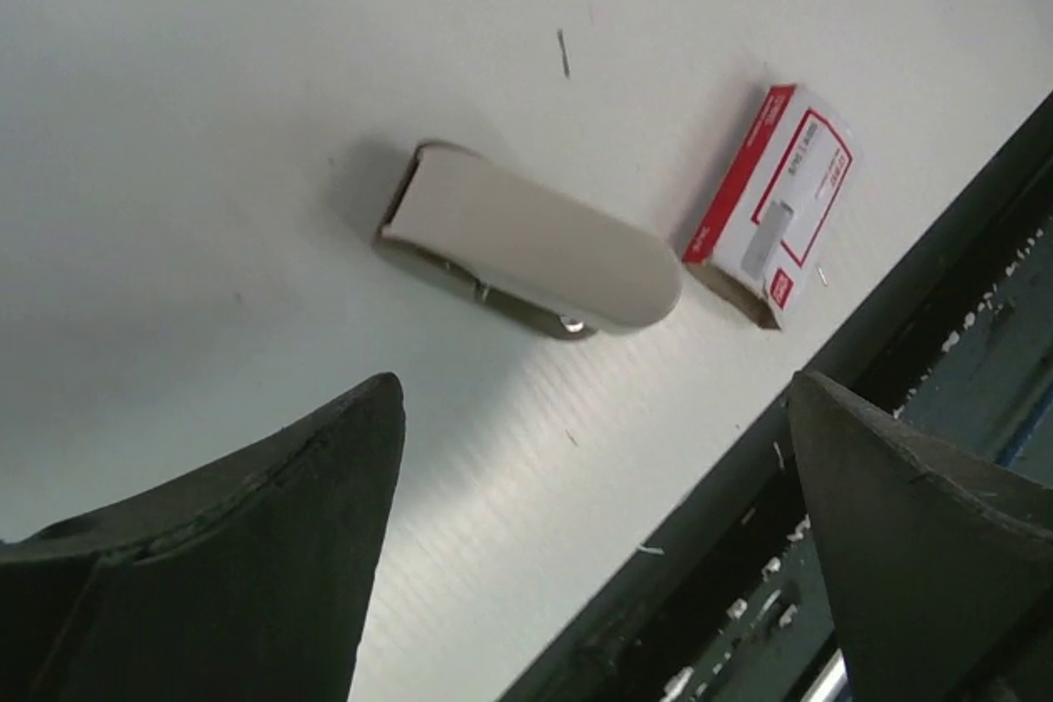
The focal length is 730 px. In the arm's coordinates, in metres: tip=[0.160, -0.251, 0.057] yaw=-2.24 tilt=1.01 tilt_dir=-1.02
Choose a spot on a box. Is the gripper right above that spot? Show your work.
Box: at (750, 253)
Spot straight below the gripper: (511, 377)
Error right in the picture ≈ 0.068 m
Error up in the picture ≈ 0.035 m
Picture right, in the arm's axes = (cos(yaw), sin(yaw)) = (cos(-2.24), sin(-2.24)) = (-0.620, -0.784)
Picture up, in the arm's axes = (-sin(yaw), cos(yaw)) = (0.784, -0.620)
Move = error right * picture right + error up * picture up = 0.068 * (-0.620, -0.784) + 0.035 * (0.784, -0.620) = (-0.015, -0.075) m
Goal = tip + move = (0.160, -0.251) + (-0.015, -0.075) = (0.145, -0.326) m
Length of the move = sqrt((-0.015)^2 + (-0.075)^2) = 0.076 m
Lined up (within 0.02 m)? 0.076 >= 0.02, so no
